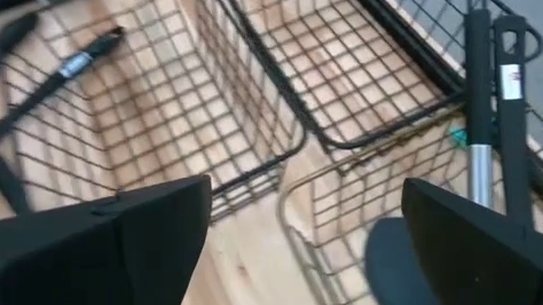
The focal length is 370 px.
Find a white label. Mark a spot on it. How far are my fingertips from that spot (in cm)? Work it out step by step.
Where the fingertips would meet: pixel (309, 193), depth ≈ 10.9 cm
White label: pixel (510, 75), depth ≈ 29.2 cm
Ahead = object depth - fingertip depth = 29.2 - 10.9 = 18.3 cm
Right of the fingertips ≈ 17.7 cm
Down from the fingertips ≈ -6.1 cm
Total distance = √(ahead² + right² + down²) = √(18.3² + 17.7² + (-6.1)²) = 26.2 cm
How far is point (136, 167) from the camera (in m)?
0.43
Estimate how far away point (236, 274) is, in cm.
36.3
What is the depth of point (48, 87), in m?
0.49
